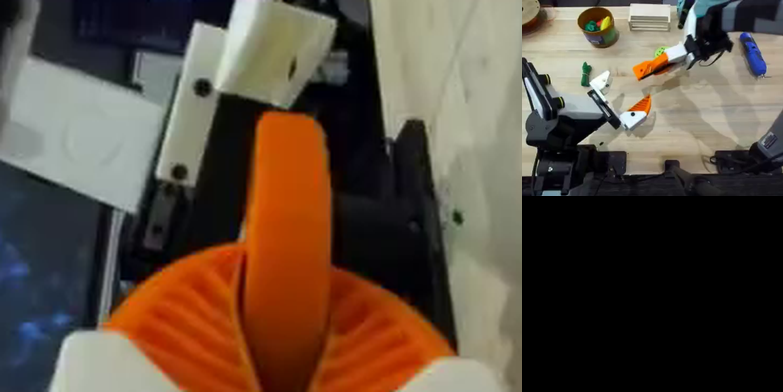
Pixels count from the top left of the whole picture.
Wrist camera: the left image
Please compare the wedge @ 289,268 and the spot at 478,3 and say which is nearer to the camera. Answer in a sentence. That's the wedge @ 289,268.
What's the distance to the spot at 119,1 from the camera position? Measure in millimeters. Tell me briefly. 2323 millimeters, roughly.
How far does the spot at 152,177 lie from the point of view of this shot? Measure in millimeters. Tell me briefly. Roughly 369 millimeters from the viewpoint.
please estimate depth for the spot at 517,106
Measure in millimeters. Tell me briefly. Estimated at 440 millimeters.
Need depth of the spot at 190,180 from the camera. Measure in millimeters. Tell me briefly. 355 millimeters or so.
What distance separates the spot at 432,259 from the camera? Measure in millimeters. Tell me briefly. Somewhere near 496 millimeters.
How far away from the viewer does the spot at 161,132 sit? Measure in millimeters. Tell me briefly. Maybe 369 millimeters.
